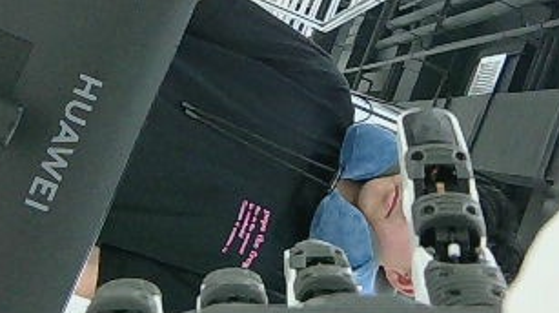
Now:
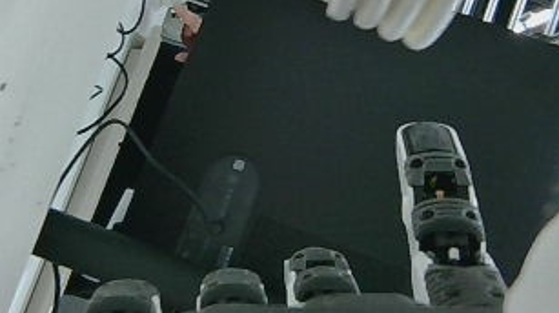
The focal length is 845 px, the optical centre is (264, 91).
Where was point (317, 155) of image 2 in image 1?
out of view
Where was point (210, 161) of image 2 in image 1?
out of view
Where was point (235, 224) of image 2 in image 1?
out of view
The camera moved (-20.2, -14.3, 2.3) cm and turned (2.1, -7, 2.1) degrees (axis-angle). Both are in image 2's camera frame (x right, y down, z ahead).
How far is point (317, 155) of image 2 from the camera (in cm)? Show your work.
Match in image 1: out of view, so can't triangulate
Depth by eye ≈ 65.2 cm
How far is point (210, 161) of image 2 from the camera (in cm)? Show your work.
Match in image 1: out of view, so can't triangulate
Depth by eye ≈ 65.8 cm
